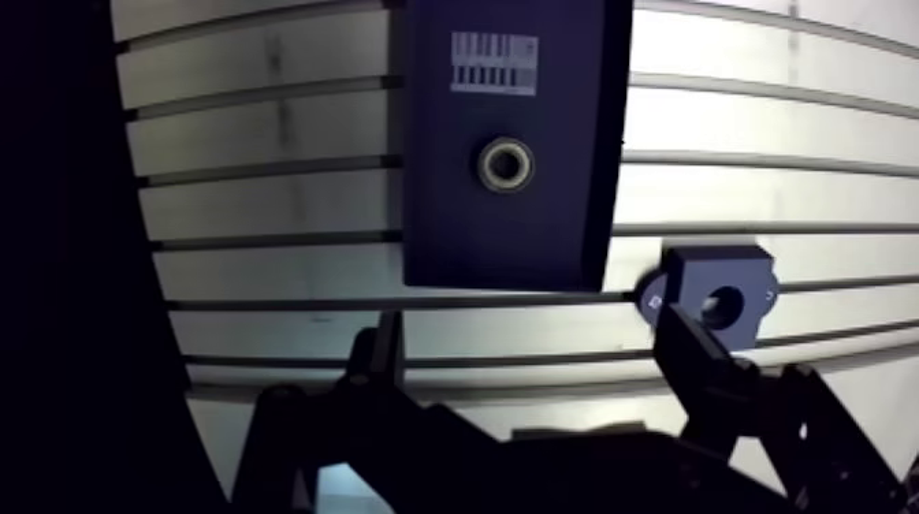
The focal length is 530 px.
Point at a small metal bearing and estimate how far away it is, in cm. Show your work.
Location: (505, 167)
Edges: (477, 164), (534, 164)
Size in pixels = 534 - 477 = 57 px
Real size ≈ 3.4 cm
Distance from the camera = focal length × real size / size in pixels = 530 × 3.4 / 57 = 31.6 cm
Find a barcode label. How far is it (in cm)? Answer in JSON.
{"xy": [495, 58], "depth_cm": 29.1}
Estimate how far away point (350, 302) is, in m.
0.368
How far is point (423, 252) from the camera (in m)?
0.331
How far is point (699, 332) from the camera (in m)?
0.142
